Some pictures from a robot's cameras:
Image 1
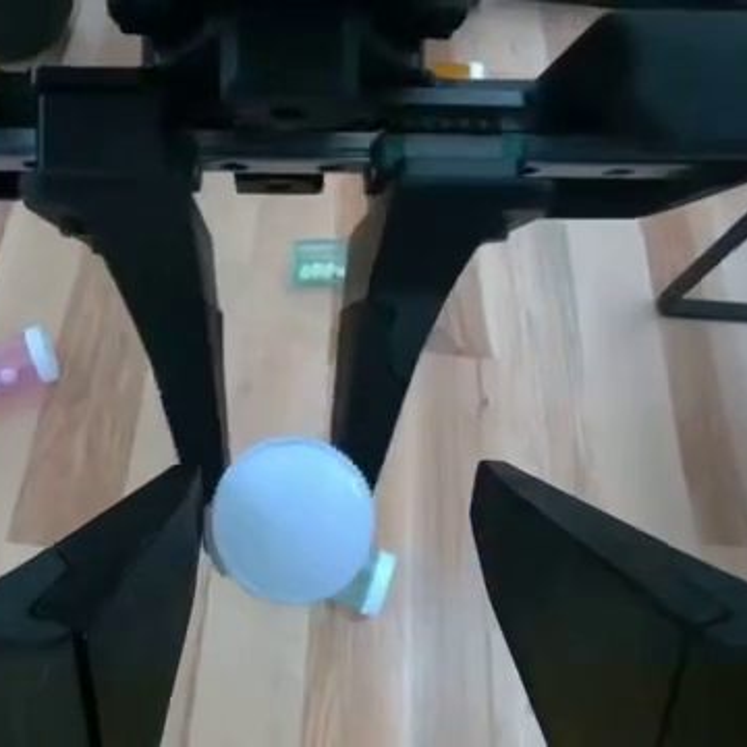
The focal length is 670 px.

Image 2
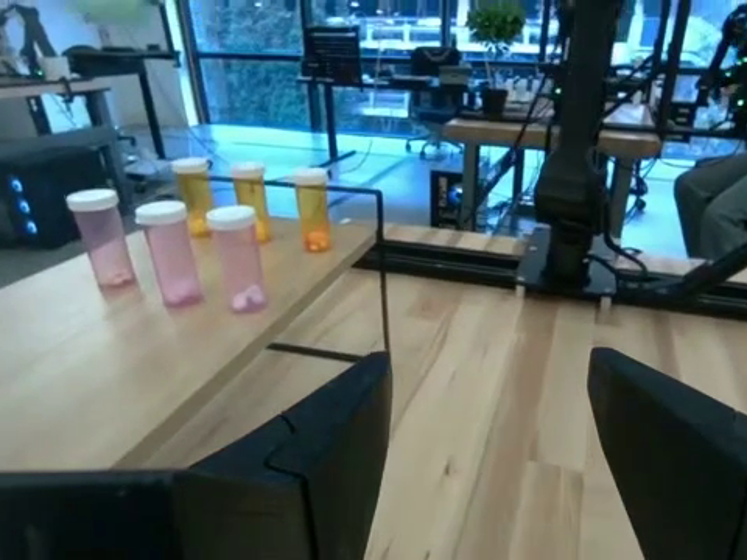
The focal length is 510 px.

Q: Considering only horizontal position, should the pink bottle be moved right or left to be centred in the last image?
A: right
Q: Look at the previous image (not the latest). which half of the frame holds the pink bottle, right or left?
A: left
